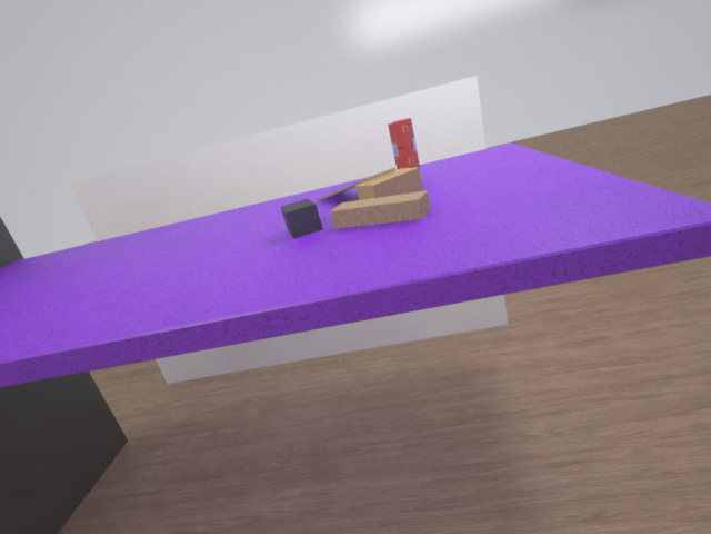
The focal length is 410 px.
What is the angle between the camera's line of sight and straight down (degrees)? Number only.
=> 70
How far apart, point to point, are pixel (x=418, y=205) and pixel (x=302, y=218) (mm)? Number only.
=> 167
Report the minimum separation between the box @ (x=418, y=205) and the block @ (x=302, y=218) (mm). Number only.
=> 22
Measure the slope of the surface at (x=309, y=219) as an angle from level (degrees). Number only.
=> 90
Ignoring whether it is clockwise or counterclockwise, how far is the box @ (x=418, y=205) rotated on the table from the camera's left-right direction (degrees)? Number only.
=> 26
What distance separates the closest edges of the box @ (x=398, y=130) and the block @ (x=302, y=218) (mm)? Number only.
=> 178
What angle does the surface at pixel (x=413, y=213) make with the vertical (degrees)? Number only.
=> 0
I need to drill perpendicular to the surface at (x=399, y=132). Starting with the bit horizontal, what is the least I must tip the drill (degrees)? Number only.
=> 1
